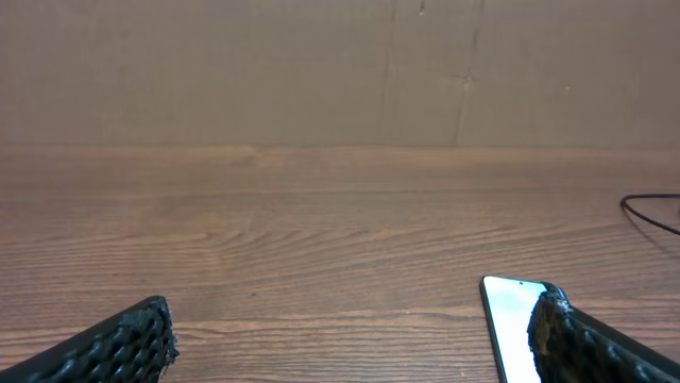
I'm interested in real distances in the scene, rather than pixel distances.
From the point at x=166, y=243 to the point at x=651, y=40 it is 0.819 metres.
Comparing the point at x=537, y=103 and the point at x=108, y=304, the more distant object is the point at x=537, y=103.
The Euclidean distance from the point at x=108, y=304 to the point at x=537, y=103 measures 0.697 metres.
